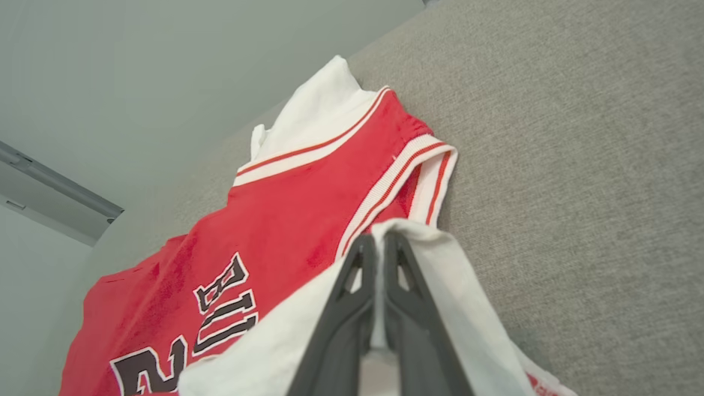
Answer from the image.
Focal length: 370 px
distant one of pixel [113, 336], pixel [423, 184]: pixel [113, 336]
pixel [214, 315] distance from pixel [423, 184] (meters): 0.160
measured depth of pixel [540, 311] (meters): 0.138
Distance (pixel [408, 157], pixel [588, 213]) (meters): 0.094
relative depth pixel [199, 256] wrt pixel [408, 157] (meters): 0.082
measured depth of pixel [214, 315] (meters): 0.242
